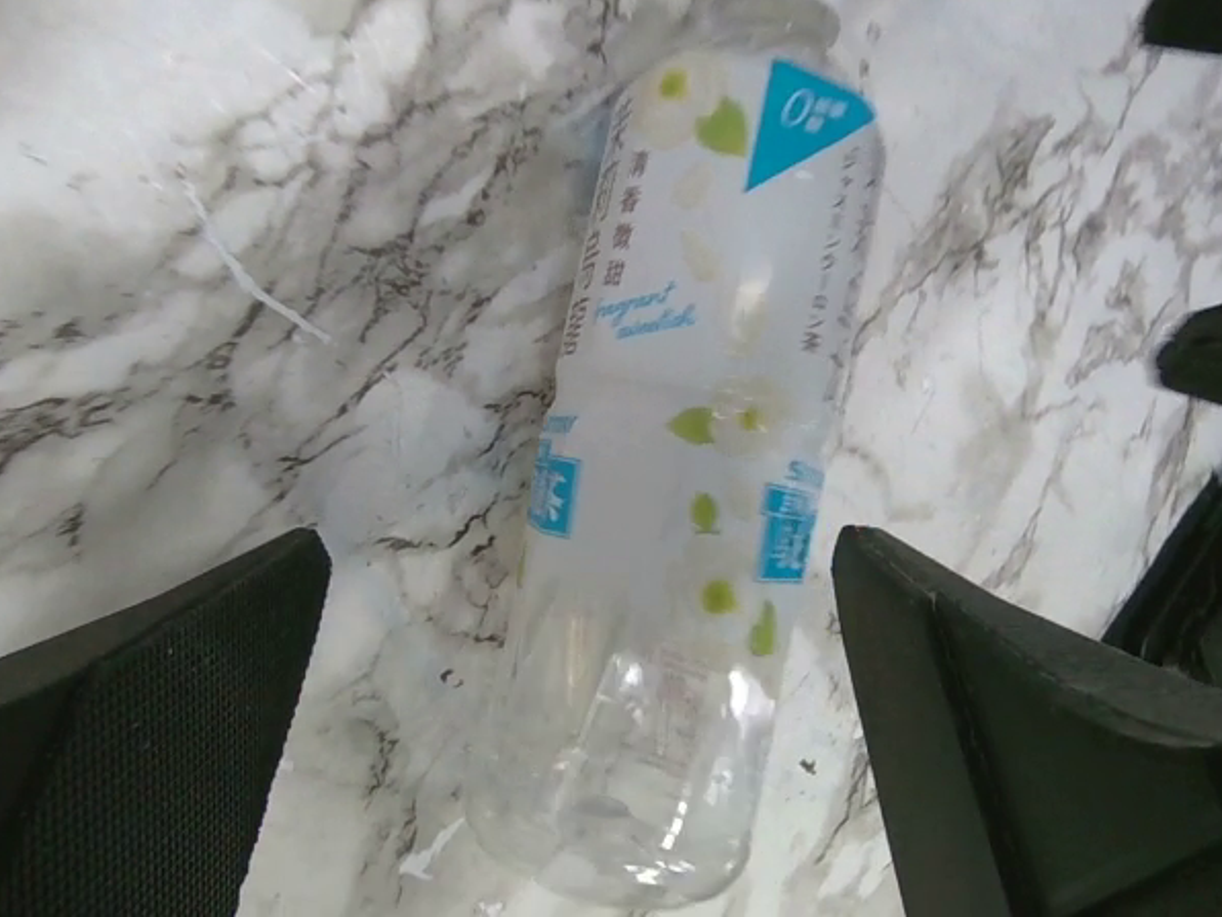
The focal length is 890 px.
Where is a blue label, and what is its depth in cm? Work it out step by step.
Position in the image: (556, 470)
Opposite edges: (548, 533), (557, 458)
Span in pixels = √((557 - 548)² + (533 - 458)²) = 76 px
Physical span ≈ 1.6 cm
Distance = focal length · physical span / span in pixels = 890 · 1.6 / 76 = 18.7 cm
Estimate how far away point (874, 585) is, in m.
0.130
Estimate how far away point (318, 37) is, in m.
0.182
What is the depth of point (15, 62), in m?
0.154
